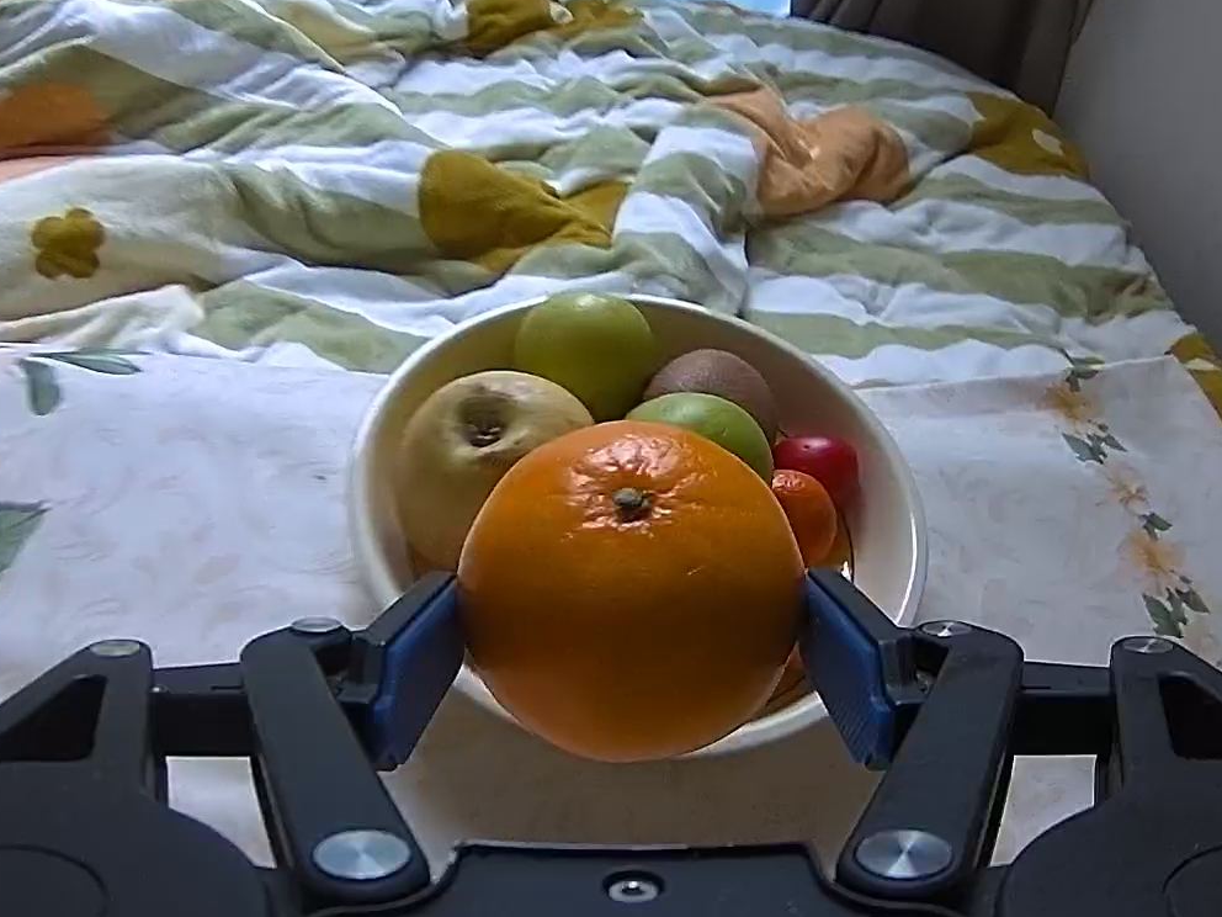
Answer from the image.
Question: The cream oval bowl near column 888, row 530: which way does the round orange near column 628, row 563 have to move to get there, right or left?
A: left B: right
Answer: B

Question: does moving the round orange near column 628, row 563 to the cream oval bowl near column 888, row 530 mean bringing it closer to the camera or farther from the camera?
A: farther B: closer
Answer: A

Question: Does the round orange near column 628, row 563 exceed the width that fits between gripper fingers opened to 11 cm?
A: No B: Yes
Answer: A

